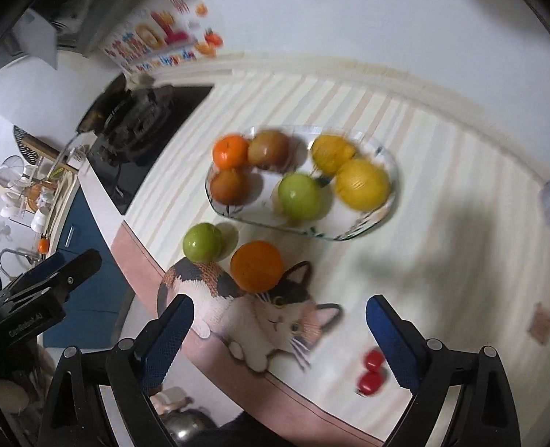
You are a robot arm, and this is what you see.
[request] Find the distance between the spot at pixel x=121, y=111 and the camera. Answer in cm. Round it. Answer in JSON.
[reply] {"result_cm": 65}
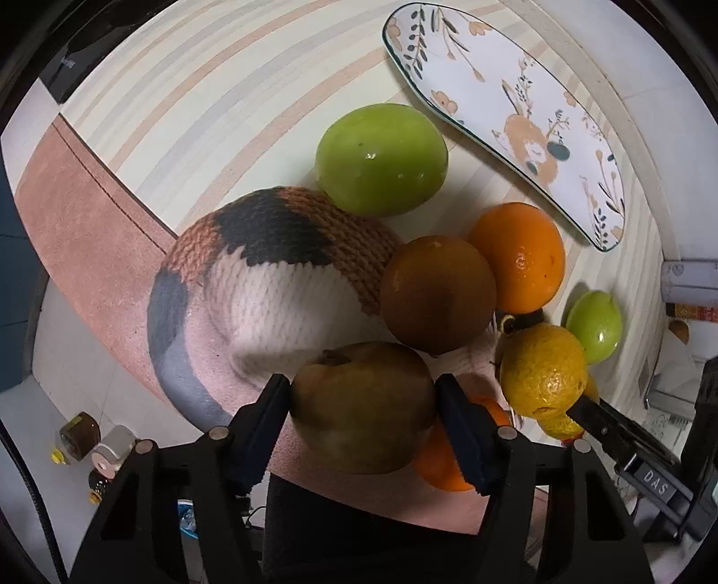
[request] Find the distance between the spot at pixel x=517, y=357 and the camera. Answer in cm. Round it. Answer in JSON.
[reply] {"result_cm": 14}
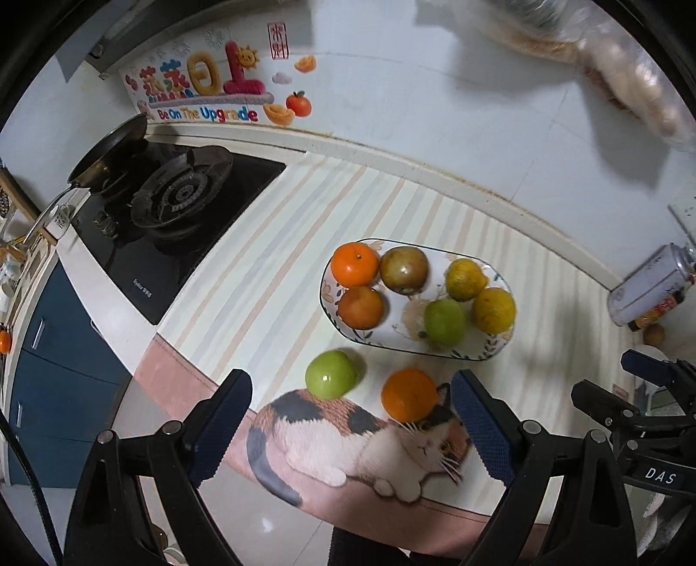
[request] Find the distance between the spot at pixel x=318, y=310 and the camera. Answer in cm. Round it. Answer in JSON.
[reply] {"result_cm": 36}
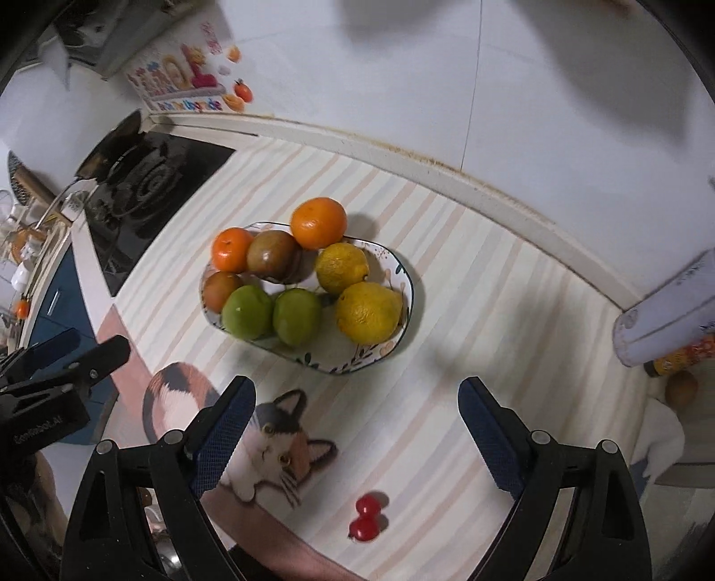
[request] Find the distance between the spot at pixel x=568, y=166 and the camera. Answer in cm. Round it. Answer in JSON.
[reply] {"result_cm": 20}
